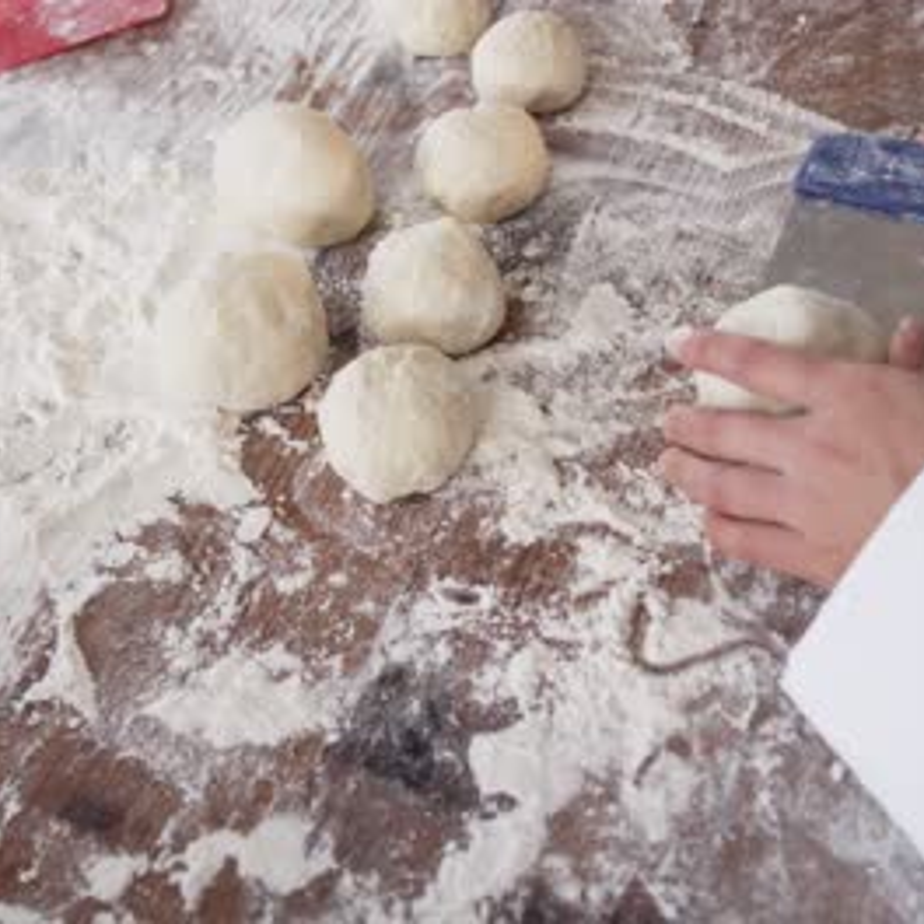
distance from the small dough ball seen at [799, 334] to the point at [859, 719]? (Unit: cm) A rough figure will do.
Answer: 16 centimetres.
For the point at [281, 425] and the point at [859, 719], which is farther from the camera?
Answer: The point at [281, 425].
How far from the camera would you say the small dough ball seen at [799, 334] is? (Unit: cm) A rough figure will do.
Answer: 76 centimetres.
Tell me how far it is between the point at [250, 222] and the point at [281, 425]. (Unit: cm) A rough figure will do.
Answer: 12 centimetres.
which of the point at [250, 222] and the point at [320, 736] does the camera see from farther away
Answer: The point at [250, 222].
